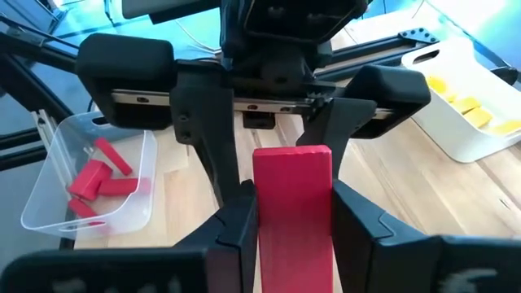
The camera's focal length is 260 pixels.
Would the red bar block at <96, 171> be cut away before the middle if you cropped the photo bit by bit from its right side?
no
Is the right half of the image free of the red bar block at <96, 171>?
yes
